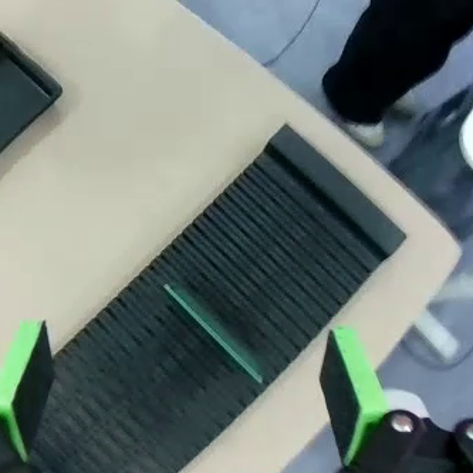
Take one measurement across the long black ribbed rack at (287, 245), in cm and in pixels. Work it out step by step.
Actual size ≈ 17.5 cm
Edge pixels: (141, 274), (261, 393)
Size in the image = sqrt((261 - 141)^2 + (393 - 274)^2) = 169 px
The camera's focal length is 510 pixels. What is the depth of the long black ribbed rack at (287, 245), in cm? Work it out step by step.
Depth = focal length * actual size / size in the image = 510 * 17.5 / 169 = 52.8 cm
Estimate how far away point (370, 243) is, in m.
0.509
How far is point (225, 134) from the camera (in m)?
0.584
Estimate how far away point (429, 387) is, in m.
1.316
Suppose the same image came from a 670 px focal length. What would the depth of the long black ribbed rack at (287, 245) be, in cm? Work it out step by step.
Depth = focal length * actual size / size in the image = 670 * 17.5 / 169 = 69.4 cm
